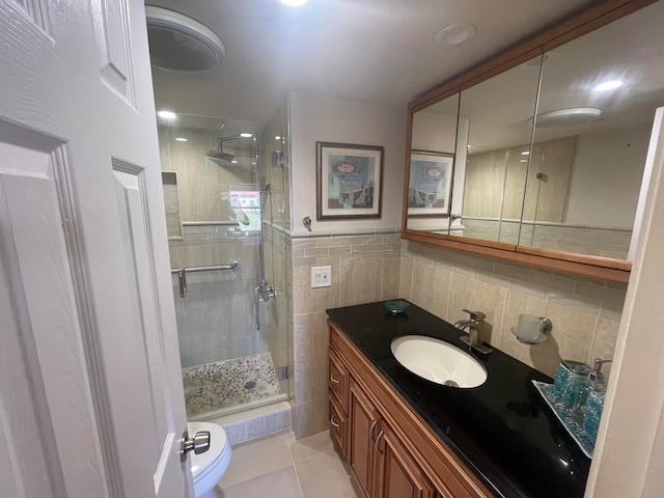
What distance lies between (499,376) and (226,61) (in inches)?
66.9

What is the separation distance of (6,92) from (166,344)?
0.59 metres

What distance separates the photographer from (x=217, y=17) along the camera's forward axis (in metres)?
0.85

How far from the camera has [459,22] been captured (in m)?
0.86

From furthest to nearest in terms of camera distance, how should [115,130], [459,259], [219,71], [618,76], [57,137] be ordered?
[459,259] > [219,71] > [618,76] > [115,130] > [57,137]

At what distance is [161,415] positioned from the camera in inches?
23.4

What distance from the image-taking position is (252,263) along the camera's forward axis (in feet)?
7.99

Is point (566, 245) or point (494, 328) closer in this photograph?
point (566, 245)

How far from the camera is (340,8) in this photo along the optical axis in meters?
0.80

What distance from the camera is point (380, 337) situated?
1.32m

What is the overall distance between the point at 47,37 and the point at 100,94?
12 cm

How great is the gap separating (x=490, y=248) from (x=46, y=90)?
4.23 ft

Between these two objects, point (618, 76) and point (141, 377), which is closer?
point (141, 377)

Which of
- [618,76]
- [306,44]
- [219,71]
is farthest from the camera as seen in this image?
[219,71]

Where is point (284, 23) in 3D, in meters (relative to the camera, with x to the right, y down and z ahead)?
(-0.16, -0.75, 0.87)

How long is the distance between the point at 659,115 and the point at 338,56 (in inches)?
39.7

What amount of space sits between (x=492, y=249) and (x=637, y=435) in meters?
0.85

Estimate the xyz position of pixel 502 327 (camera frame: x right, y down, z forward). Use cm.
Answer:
(77, 35, 118)

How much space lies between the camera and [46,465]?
0.87 ft

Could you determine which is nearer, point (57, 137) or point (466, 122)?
point (57, 137)

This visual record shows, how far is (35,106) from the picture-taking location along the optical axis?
0.26 meters

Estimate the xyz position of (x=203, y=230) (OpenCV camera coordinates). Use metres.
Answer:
(-1.11, -0.16, 2.25)

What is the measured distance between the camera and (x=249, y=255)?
2.42 meters
